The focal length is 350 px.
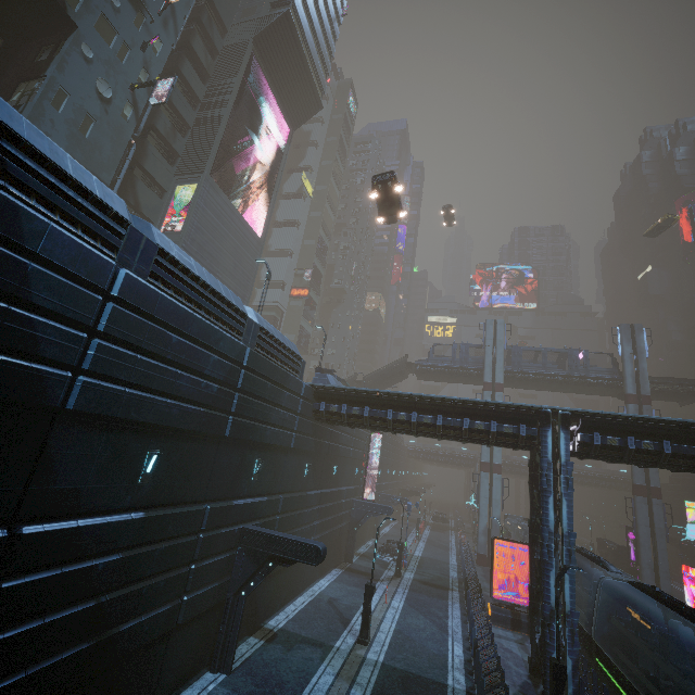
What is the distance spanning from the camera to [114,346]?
8.63 m

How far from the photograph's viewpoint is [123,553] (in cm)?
925

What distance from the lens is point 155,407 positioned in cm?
990

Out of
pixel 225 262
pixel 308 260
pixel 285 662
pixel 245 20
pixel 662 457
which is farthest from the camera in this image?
pixel 308 260

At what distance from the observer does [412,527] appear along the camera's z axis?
5216 cm

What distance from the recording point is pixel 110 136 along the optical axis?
20984mm

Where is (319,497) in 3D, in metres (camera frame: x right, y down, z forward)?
(-1.82, 9.91, 22.89)

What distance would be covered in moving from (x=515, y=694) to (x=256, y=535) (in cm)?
1279

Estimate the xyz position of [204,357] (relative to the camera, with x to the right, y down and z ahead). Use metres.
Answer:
(-4.81, 0.35, 11.70)

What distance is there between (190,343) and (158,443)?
3.13 m

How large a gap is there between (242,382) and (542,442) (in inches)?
566

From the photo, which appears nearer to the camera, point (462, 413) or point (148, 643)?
point (148, 643)

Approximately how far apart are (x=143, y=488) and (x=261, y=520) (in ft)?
24.4

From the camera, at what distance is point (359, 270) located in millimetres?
77688

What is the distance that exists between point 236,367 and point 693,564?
65.0 m

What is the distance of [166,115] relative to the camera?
89.1 feet

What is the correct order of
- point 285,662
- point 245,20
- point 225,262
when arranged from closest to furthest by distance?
1. point 285,662
2. point 225,262
3. point 245,20

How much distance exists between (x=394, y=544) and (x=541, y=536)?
22483mm

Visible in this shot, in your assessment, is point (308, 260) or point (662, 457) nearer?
point (662, 457)

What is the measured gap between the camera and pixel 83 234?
8.20 meters

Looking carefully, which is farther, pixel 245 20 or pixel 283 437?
pixel 245 20

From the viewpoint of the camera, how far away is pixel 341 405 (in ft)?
66.5

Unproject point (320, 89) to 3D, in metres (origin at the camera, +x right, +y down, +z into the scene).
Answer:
(-2.98, -28.92, 38.97)
